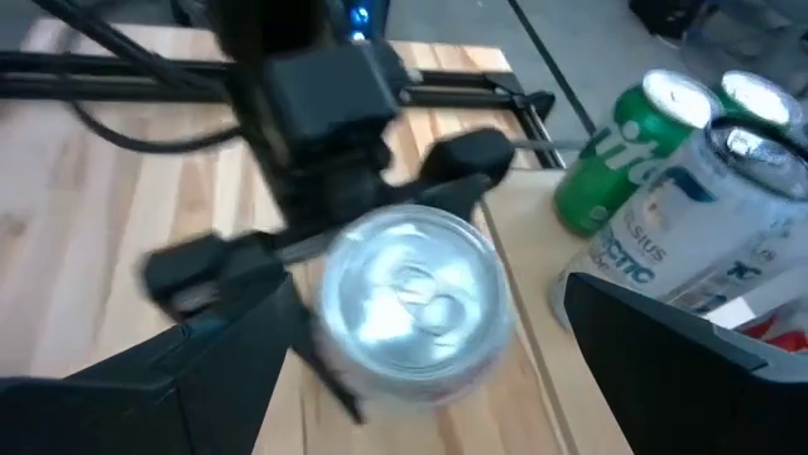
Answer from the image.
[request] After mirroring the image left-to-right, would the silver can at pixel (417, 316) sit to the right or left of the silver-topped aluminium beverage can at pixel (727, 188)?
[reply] right
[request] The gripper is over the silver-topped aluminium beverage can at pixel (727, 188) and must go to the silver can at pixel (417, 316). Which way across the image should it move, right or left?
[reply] left
